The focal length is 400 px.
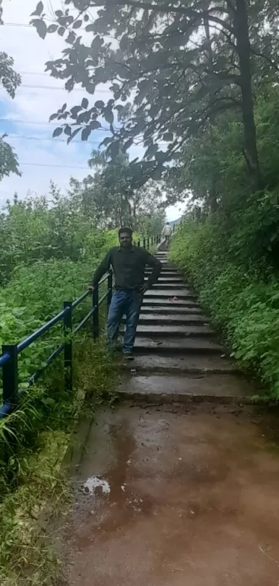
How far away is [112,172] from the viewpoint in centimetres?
266

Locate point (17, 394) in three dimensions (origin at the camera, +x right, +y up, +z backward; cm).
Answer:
(-76, -65, -234)

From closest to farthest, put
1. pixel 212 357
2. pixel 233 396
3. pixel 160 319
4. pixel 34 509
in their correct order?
pixel 34 509
pixel 233 396
pixel 212 357
pixel 160 319

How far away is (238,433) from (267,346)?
722 millimetres

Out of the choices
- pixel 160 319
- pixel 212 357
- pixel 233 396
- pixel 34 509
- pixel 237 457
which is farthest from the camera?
pixel 160 319

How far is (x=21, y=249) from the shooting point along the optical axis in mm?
4375

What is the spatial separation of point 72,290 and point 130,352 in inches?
41.2

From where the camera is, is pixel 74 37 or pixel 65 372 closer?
pixel 74 37

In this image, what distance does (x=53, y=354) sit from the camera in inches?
120

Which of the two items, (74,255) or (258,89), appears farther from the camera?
(74,255)

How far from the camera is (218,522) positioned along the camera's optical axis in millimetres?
1909

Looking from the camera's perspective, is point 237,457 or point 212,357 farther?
point 212,357

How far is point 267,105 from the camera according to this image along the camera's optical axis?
2.29m

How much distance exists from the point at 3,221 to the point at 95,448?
1833mm

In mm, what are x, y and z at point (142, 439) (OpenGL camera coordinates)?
(23, -1175, -2964)

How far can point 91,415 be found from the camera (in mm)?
3372

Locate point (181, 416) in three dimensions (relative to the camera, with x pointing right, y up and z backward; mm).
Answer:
(367, -1110, -3379)

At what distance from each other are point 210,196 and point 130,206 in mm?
692

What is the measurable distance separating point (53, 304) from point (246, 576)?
3.32m

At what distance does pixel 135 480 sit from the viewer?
240cm

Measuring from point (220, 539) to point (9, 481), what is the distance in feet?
3.94

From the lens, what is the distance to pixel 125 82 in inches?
91.3

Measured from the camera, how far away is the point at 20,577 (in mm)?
1546
